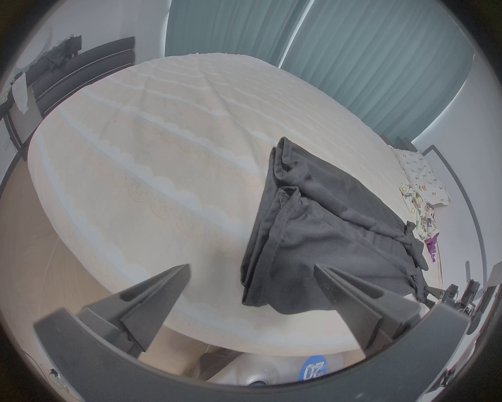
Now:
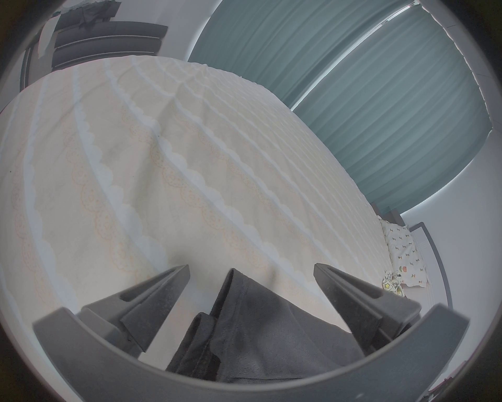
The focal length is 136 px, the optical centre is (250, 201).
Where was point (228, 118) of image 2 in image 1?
[241, 82]
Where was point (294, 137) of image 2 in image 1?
[289, 86]
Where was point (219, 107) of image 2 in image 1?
[231, 77]
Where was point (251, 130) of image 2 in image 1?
[258, 86]
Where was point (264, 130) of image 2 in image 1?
[266, 85]
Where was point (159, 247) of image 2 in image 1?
[245, 126]
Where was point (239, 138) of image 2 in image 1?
[254, 90]
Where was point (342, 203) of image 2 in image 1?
[343, 125]
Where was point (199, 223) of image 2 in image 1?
[256, 120]
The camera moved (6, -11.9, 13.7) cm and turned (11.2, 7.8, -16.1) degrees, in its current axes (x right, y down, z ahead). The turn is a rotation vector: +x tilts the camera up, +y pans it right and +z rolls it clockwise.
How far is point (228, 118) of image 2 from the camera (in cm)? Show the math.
Same point in image 1: (241, 82)
Lens distortion: too large to triangulate
Estimated depth ≈ 25.4 cm
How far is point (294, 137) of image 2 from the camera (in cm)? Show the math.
Same point in image 1: (289, 86)
Lens distortion: too large to triangulate
Estimated depth ≈ 48.1 cm
